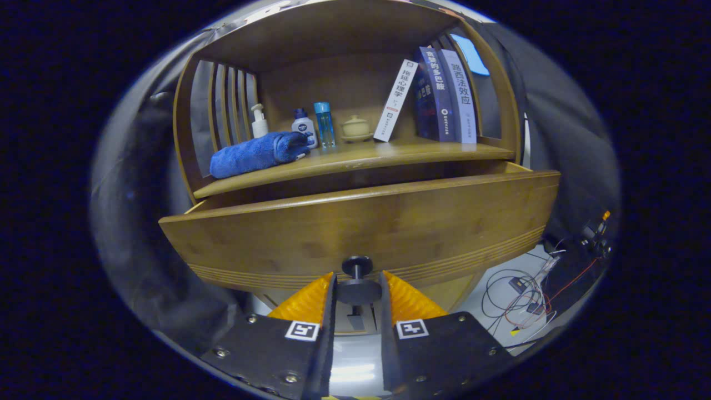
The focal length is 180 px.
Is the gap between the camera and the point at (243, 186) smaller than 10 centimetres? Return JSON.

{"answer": false}

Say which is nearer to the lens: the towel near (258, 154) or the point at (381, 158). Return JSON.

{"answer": "point at (381, 158)"}

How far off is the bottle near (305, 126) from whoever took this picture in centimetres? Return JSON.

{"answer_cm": 42.3}

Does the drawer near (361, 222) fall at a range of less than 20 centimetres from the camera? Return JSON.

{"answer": true}

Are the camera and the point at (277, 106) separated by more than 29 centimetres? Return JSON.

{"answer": true}

